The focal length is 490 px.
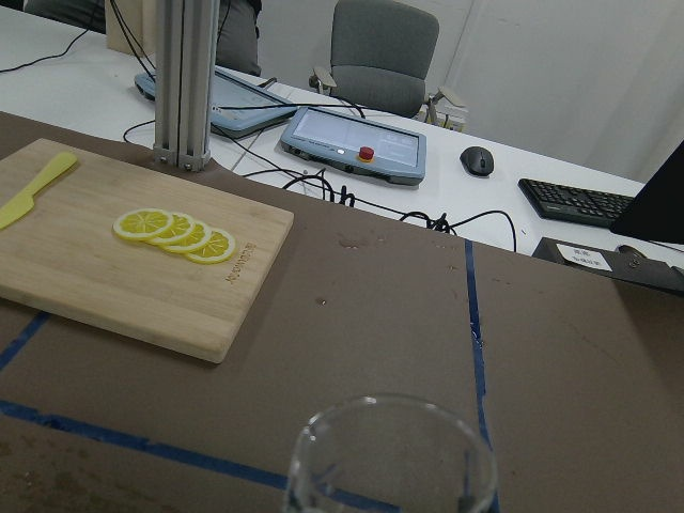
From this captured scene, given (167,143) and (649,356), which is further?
(167,143)

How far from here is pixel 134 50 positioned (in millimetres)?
1198

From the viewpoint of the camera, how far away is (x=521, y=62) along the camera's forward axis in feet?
7.678

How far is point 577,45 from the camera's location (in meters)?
2.268

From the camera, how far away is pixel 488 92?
2.438m

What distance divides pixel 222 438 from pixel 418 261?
12.99 inches

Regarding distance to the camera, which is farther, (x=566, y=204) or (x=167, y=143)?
(x=566, y=204)

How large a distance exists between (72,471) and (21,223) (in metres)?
0.267

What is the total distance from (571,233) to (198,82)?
768 mm

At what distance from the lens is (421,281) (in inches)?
22.98

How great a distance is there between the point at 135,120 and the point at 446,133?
74.2cm

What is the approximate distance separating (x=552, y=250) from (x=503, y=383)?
1.211 feet

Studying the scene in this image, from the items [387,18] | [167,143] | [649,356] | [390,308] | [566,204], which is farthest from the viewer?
[387,18]

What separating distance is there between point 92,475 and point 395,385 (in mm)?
248

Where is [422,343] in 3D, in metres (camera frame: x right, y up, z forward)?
(0.081, -0.090, 0.502)

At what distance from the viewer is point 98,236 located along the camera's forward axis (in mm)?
492

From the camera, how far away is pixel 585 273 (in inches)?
26.87

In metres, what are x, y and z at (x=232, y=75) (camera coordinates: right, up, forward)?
(-0.262, 0.424, 1.167)

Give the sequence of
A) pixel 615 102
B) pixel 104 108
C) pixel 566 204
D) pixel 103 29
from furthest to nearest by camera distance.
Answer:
pixel 615 102
pixel 103 29
pixel 566 204
pixel 104 108

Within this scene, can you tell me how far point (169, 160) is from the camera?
2.098 ft

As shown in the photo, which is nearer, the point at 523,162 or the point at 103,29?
the point at 523,162

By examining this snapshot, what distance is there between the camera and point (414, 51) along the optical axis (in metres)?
1.997

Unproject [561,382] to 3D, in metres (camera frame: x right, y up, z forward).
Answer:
(0.223, -0.130, 0.504)
